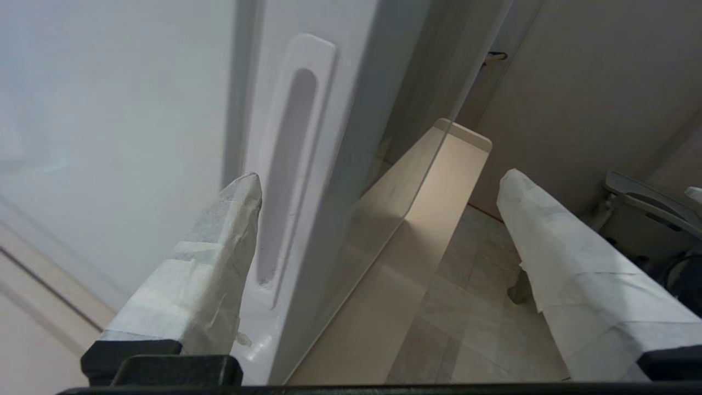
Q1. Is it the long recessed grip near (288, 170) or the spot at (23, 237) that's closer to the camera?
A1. The long recessed grip near (288, 170) is the nearer one.

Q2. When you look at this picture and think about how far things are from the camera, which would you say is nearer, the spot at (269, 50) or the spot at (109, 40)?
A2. The spot at (269, 50) is closer to the camera.

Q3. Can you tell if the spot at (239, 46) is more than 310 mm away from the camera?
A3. no

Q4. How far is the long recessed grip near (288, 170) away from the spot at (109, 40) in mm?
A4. I get 108 mm.

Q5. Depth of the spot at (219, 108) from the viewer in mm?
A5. 154 mm or so.

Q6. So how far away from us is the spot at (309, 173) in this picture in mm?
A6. It's roughly 146 mm from the lens.

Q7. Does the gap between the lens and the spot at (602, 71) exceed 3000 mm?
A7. no

